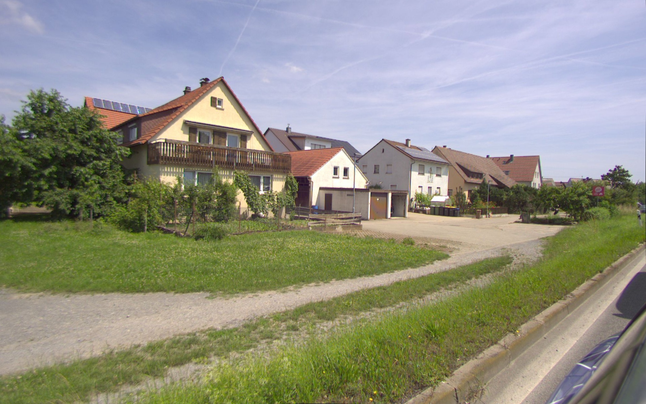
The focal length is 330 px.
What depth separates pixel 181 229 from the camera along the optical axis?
1616cm

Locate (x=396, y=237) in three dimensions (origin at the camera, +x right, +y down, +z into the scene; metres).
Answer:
(3.46, 1.69, 14.82)

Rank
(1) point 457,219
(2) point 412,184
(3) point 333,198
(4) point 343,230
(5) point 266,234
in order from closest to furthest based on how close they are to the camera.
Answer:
(5) point 266,234, (4) point 343,230, (3) point 333,198, (1) point 457,219, (2) point 412,184

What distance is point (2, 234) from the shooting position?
12140mm

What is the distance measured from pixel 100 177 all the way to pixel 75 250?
11.4 metres

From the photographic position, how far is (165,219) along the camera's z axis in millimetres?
17036

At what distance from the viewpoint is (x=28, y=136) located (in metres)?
17.5

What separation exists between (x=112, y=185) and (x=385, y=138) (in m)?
34.5

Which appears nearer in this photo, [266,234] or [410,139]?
[266,234]

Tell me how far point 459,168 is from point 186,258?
53449 mm

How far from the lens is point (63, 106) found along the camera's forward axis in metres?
18.8

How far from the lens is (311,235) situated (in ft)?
44.8

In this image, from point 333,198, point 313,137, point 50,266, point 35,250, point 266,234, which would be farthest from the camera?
point 313,137

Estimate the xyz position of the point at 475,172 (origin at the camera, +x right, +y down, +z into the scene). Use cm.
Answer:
(2647, -409, 5628)

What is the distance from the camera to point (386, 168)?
4519cm

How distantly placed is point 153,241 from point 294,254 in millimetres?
5336

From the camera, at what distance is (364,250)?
10.5 metres

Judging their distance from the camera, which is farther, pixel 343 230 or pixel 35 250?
pixel 343 230

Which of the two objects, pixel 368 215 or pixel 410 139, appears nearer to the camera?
pixel 368 215

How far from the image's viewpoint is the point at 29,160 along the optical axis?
16.5m

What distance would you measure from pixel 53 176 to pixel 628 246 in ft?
77.7

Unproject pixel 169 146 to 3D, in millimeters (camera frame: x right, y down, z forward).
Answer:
(-8238, -2727, 18429)

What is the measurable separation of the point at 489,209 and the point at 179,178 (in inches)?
1330
